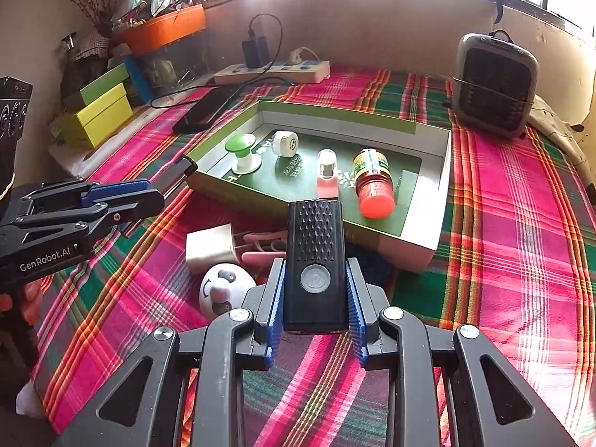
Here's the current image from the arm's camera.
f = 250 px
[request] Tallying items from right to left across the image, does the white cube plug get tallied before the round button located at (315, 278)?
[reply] No
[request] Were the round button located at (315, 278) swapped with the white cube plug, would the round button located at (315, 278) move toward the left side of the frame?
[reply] Yes
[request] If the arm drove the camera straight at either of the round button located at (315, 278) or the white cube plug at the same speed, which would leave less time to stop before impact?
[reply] The round button
